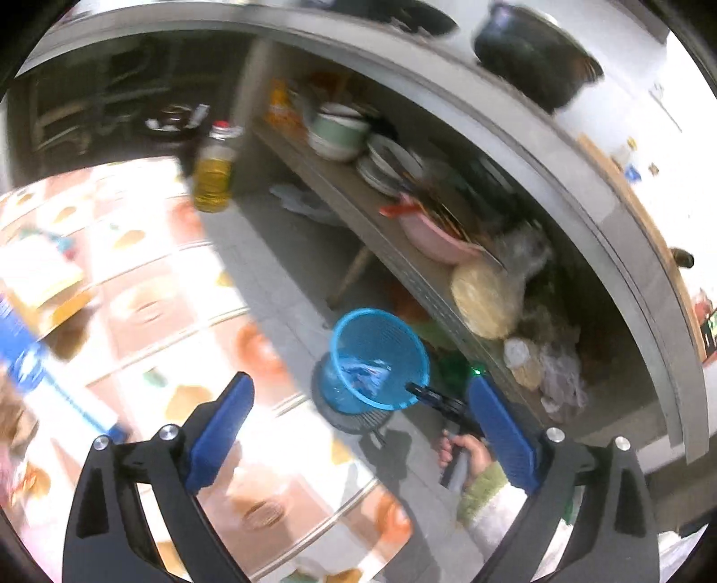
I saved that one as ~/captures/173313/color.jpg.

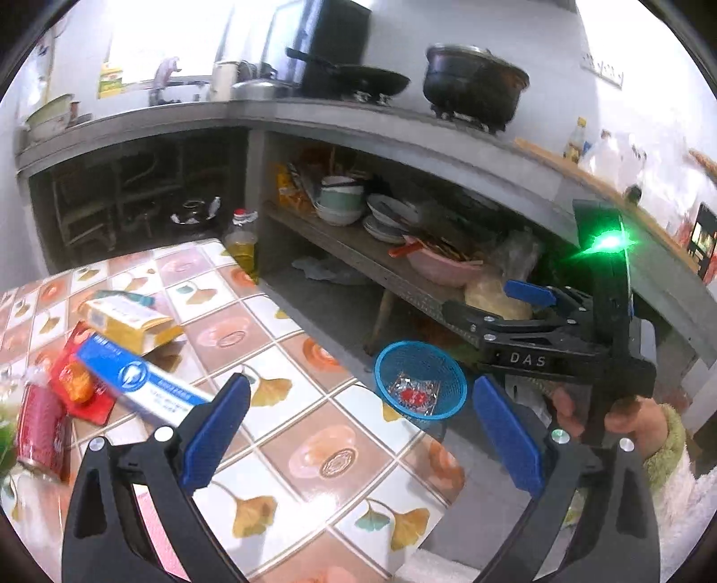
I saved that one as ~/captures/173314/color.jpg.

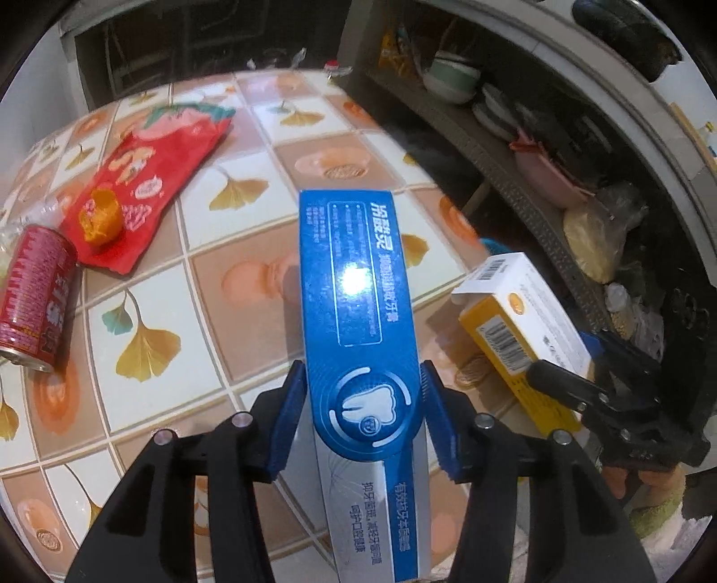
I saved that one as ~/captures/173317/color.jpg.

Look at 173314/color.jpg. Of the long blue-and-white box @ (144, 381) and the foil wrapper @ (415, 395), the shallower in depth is the long blue-and-white box.
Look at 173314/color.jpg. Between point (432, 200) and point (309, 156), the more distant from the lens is point (309, 156).
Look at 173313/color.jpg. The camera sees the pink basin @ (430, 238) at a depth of 56.9 cm.
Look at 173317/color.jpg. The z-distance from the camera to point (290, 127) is 24.3 cm.
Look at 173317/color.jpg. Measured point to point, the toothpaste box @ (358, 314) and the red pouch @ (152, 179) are 22.6 cm apart.
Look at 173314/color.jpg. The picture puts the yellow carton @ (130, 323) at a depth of 22.0 cm.
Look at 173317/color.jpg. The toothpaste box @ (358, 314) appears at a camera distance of 11.2 cm.
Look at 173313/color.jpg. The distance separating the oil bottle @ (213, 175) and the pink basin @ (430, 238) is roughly 76.8 cm.
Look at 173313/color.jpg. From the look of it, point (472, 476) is 32.9 cm from the camera.
